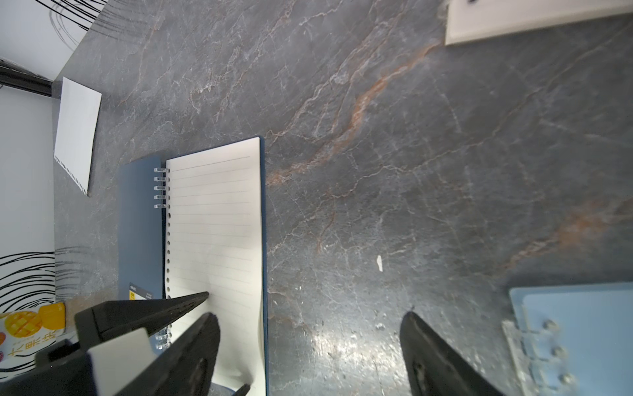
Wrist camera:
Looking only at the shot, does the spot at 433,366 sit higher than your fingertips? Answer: no
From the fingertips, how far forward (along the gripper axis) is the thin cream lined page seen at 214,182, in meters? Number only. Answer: 0.134
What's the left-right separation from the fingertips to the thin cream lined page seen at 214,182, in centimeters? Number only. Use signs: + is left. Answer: 9.4
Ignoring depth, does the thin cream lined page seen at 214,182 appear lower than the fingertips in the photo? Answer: no
